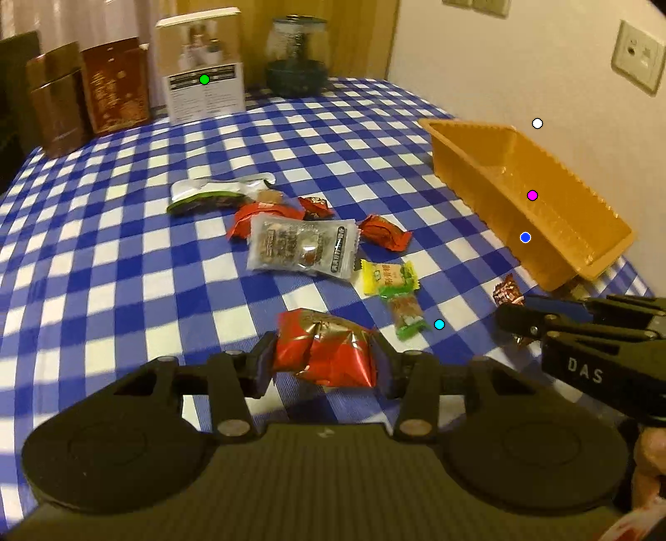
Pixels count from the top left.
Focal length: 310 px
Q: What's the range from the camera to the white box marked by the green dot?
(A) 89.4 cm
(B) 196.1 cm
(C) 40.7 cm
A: C
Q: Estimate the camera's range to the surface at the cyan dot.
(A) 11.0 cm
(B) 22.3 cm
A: B
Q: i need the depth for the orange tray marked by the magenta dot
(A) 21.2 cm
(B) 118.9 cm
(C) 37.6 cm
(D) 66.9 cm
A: C
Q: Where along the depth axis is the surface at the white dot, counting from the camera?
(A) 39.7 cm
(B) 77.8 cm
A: A
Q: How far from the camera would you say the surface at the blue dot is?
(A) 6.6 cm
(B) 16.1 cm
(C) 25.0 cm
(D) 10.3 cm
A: C
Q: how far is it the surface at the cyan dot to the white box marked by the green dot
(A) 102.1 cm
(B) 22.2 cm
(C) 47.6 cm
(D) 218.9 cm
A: C
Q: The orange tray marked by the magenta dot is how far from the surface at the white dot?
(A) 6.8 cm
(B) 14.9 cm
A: B
